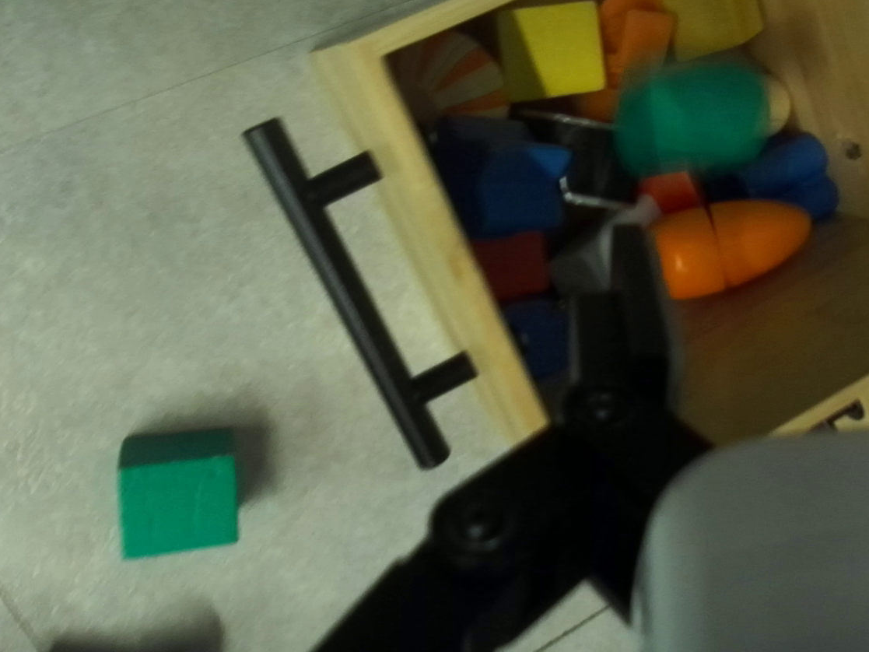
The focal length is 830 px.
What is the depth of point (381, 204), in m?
0.342
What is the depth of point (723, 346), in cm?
30.0
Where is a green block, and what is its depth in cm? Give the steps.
Location: (179, 487)
Opposite edges: (173, 433), (182, 550)
Apparent size = √((182 − 173)² + (550 − 433)²) = 117 px
Physical size ≈ 4.3 cm
Distance = focal length × physical size / apparent size = 830 × 4.3 / 117 = 30.5 cm
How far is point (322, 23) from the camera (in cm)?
32.3
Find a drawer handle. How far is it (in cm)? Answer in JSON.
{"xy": [303, 192], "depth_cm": 25.6}
